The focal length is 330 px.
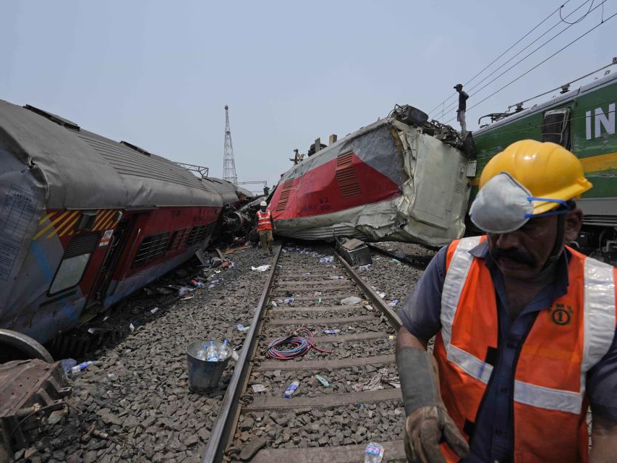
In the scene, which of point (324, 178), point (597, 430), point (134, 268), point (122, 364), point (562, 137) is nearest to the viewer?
point (597, 430)

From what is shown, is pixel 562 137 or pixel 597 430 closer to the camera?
pixel 597 430

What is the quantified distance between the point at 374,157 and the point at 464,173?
2295 mm

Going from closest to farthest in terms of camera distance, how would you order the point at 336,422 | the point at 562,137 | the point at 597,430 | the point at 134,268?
1. the point at 597,430
2. the point at 336,422
3. the point at 134,268
4. the point at 562,137

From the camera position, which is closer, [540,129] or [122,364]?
[122,364]

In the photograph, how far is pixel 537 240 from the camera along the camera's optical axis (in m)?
1.13

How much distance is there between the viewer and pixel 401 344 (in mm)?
1423

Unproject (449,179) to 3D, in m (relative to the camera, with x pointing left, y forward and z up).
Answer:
(-3.46, 8.12, 1.27)

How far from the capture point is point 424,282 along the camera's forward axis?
4.73 feet

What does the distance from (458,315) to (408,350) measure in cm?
26

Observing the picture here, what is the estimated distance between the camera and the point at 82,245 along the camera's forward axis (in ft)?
11.7

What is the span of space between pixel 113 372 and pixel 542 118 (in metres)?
8.27

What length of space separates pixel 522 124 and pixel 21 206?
8669mm

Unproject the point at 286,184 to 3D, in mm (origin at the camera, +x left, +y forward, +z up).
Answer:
(919, 13603, 1915)

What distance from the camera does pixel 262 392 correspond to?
9.96 feet

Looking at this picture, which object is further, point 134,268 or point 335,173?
point 335,173

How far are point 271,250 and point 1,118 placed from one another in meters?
8.37

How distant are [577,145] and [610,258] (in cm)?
206

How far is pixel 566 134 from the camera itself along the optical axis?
6076 millimetres

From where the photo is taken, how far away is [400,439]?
2.44m

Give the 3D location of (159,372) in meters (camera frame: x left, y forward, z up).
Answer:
(1.51, 3.36, -1.43)

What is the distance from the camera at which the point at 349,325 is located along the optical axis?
4.49m

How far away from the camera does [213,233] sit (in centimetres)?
1111
